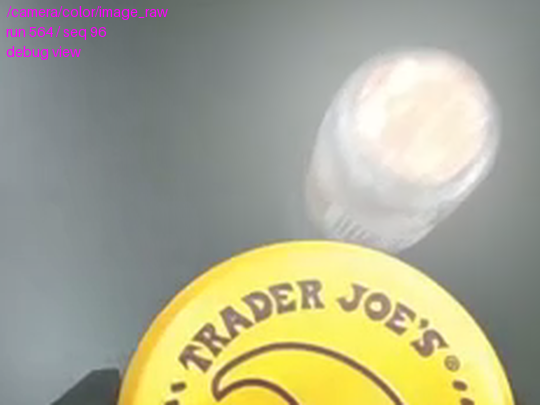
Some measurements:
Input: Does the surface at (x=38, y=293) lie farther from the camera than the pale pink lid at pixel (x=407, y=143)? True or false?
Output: True
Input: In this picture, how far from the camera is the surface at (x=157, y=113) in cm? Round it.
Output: 24
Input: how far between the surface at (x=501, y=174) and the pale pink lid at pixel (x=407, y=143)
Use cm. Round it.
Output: 7
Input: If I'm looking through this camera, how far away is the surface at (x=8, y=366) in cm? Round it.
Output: 21
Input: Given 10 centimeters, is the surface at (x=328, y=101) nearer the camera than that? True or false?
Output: False
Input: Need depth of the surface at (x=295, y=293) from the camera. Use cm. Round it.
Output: 9
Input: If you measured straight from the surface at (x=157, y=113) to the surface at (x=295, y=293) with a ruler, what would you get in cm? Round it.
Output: 16
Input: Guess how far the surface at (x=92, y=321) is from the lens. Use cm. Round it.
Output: 22
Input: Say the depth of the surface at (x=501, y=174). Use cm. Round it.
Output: 24
